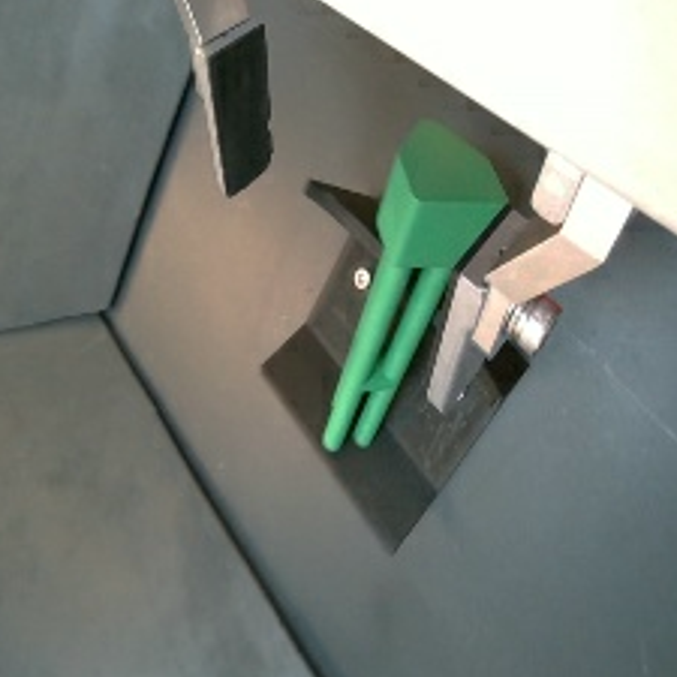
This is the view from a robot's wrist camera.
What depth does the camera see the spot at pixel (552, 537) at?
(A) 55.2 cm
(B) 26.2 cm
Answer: (B)
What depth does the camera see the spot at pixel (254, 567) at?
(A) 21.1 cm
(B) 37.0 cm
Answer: (B)
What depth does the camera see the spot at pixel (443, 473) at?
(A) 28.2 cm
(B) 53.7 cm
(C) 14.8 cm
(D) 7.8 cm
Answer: (A)
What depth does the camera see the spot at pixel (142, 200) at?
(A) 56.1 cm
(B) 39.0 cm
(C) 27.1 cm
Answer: (B)
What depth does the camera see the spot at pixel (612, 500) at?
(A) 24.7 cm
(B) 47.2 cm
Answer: (A)
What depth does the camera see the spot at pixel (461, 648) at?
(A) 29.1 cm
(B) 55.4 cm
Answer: (A)
